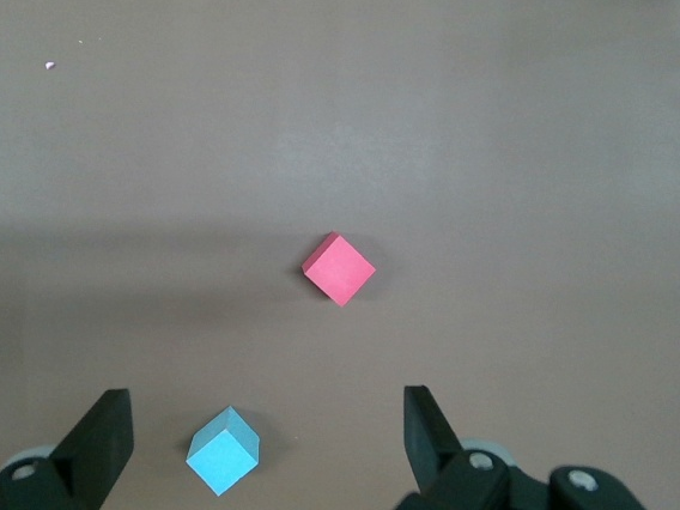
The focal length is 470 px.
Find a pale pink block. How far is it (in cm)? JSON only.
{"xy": [338, 269], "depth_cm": 52.8}
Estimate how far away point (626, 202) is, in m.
0.602
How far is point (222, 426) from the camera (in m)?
0.549
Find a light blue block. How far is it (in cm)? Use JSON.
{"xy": [223, 455], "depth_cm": 53.6}
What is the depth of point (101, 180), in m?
0.563
